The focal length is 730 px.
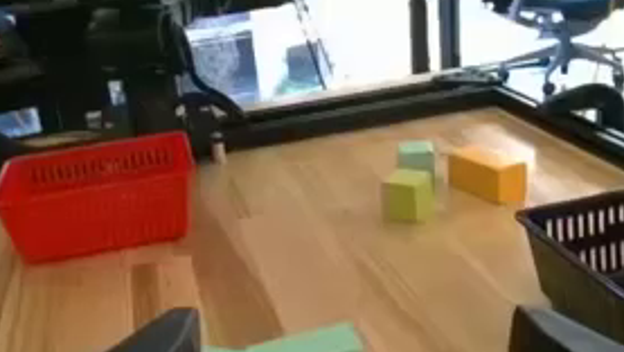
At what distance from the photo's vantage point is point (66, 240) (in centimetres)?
54.8

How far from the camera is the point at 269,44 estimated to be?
3.383 m

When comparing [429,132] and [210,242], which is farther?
[429,132]

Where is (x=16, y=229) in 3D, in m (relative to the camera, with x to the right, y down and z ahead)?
(-0.219, 0.040, 0.534)

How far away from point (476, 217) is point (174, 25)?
334 mm

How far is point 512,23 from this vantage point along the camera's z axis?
11.247ft

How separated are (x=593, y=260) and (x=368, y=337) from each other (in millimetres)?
148

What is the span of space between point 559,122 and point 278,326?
0.404 metres

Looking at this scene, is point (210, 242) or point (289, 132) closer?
point (210, 242)

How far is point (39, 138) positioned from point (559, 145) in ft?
1.929

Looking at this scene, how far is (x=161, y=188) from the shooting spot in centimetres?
54.7

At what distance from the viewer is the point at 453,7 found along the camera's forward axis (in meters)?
3.362

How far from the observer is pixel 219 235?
1.879 ft

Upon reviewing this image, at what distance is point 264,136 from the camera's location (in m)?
0.778

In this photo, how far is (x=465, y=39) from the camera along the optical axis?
11.204 ft

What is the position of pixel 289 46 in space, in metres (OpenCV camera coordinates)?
(-0.106, -0.594, 3.404)

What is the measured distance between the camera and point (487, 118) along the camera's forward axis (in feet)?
2.565

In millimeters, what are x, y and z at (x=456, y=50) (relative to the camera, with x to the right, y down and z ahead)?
(662, -572, 3411)

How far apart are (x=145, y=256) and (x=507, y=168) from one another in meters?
0.291

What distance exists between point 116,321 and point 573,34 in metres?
3.221
